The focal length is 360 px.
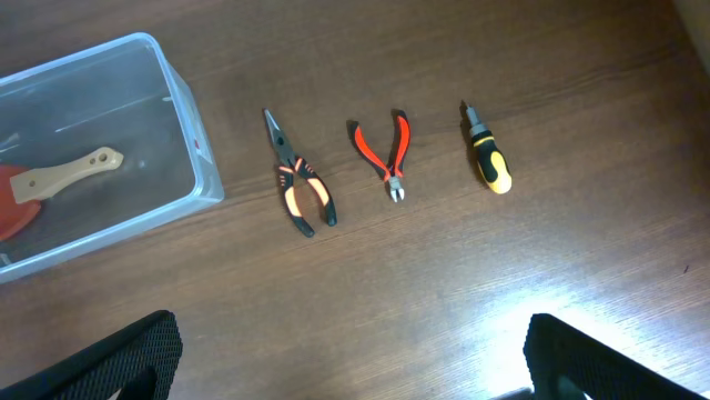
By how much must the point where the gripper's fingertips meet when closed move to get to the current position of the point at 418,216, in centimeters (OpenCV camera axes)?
(8.2, -1.4, 34.7)

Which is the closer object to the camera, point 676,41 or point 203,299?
point 203,299

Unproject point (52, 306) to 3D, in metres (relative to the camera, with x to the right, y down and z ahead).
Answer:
(-0.360, 0.129, 0.429)

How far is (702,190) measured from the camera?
0.445 m

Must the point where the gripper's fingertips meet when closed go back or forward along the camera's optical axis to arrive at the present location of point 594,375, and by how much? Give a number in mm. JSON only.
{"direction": "back", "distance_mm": 26}

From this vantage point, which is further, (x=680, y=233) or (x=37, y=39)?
(x=37, y=39)

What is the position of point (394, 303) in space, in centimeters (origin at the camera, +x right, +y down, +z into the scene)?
(5.1, 12.4, 42.8)

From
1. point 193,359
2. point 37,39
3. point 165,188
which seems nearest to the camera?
point 193,359

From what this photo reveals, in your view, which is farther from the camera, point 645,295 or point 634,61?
point 634,61

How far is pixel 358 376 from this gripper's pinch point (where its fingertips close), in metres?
0.365

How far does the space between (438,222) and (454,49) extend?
0.229 meters

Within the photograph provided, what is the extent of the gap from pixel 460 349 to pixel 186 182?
38.8 cm

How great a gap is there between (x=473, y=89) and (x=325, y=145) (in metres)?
0.204

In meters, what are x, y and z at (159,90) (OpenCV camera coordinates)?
(-0.248, -0.140, 0.460)

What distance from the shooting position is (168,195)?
44.7 centimetres

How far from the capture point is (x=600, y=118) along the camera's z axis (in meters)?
0.458

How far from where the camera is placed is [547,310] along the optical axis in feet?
1.398

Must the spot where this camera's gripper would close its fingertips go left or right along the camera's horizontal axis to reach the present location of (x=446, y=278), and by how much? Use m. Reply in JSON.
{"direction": "right", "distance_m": 0.114}

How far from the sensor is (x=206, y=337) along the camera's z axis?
424 millimetres

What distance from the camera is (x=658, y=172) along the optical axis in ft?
1.470

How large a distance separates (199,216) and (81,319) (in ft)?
0.603

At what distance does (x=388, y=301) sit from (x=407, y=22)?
361mm

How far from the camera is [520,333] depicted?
42.3 centimetres

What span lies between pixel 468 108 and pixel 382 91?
0.111 m

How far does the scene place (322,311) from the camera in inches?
16.81

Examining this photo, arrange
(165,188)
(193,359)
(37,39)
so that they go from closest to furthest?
(193,359) → (165,188) → (37,39)

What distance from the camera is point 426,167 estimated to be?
0.450 meters
